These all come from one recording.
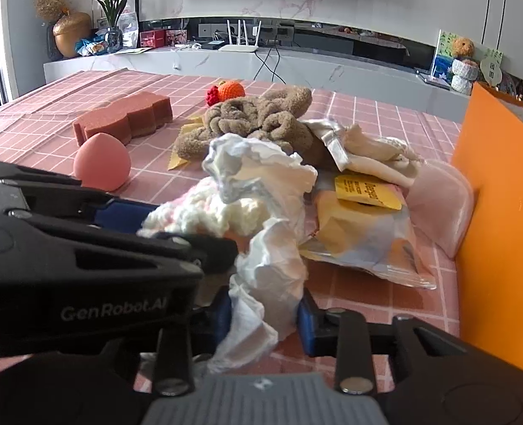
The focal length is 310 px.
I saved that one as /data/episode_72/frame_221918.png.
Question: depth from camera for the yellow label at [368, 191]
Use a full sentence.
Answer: The distance between the lens and the yellow label at [368, 191] is 216 mm.

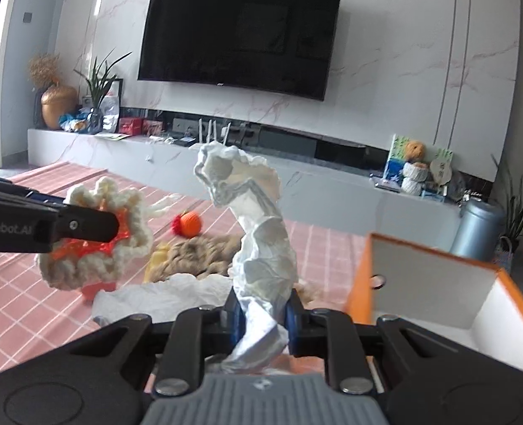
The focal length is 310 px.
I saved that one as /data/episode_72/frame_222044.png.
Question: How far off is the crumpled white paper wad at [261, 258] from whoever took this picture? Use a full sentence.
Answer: The camera sees the crumpled white paper wad at [261, 258] at a depth of 121 mm.

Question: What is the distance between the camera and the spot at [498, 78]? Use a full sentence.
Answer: In camera coordinates, the spot at [498, 78] has a depth of 1385 mm.

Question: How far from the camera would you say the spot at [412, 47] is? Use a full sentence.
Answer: Measured from the camera, the spot at [412, 47] is 1494 mm away.

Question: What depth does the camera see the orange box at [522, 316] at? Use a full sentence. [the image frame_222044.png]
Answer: The orange box at [522, 316] has a depth from the camera of 256 mm.

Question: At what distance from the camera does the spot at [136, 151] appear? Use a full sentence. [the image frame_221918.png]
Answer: Along the camera's viewing axis, the spot at [136, 151] is 330 mm out.

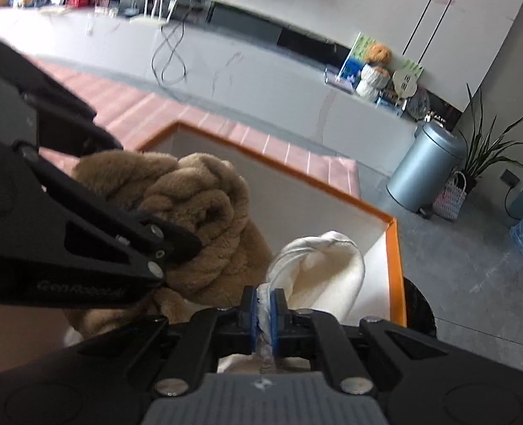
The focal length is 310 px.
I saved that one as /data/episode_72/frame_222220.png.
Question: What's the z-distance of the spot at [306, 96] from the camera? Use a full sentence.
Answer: Along the camera's viewing axis, the spot at [306, 96] is 1419 mm out.

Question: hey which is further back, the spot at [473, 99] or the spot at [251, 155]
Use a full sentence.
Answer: Ranking the spot at [473, 99] and the spot at [251, 155] by depth, the farther comes out as the spot at [473, 99].

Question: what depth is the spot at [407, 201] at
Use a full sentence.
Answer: The spot at [407, 201] sits 1407 mm from the camera.

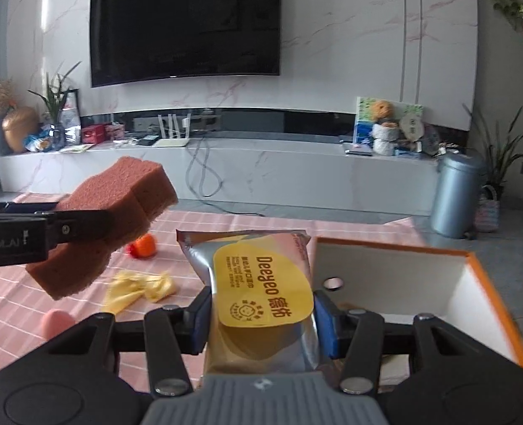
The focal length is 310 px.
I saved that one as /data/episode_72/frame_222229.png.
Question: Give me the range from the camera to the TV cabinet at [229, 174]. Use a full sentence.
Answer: Measured from the camera, the TV cabinet at [229, 174] is 1680 mm away.

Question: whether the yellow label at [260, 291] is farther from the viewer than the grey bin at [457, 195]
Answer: no

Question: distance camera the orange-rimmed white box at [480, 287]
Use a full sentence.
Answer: The camera sees the orange-rimmed white box at [480, 287] at a depth of 297 mm.

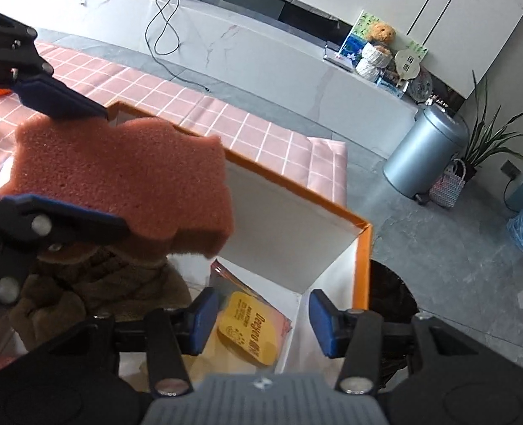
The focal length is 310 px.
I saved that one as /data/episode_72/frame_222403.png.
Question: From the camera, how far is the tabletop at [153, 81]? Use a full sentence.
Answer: The estimated depth of the tabletop at [153, 81] from the camera is 460 mm.

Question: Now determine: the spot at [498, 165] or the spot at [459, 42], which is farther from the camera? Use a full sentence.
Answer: Between the spot at [498, 165] and the spot at [459, 42], the object deeper in the scene is the spot at [498, 165].

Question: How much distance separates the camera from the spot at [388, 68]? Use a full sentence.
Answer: Looking through the camera, the spot at [388, 68] is about 1325 mm away.

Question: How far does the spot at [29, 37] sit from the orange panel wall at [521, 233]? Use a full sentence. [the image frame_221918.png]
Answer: A string stretched from the orange panel wall at [521, 233] to the spot at [29, 37] would measure 2908 mm.

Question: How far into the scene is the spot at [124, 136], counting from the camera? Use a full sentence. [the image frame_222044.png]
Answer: The camera depth at the spot at [124, 136] is 1951 mm.

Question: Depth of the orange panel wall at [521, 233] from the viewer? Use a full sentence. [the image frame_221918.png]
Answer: The camera is separated from the orange panel wall at [521, 233] by 115 mm.

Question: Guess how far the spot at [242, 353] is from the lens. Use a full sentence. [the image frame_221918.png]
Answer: The spot at [242, 353] sits 100 mm from the camera.

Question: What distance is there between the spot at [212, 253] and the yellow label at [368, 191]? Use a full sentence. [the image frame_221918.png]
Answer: Measured in 3D, the distance from the spot at [212, 253] to the yellow label at [368, 191] is 135 mm.

